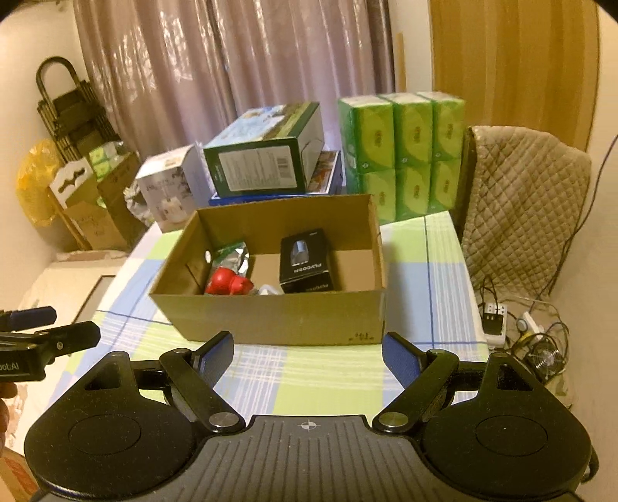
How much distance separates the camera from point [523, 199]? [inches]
22.9 inches.
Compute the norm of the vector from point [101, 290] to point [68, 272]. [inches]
22.4 inches.
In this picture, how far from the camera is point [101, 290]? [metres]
0.888 metres.
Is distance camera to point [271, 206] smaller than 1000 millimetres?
Yep.
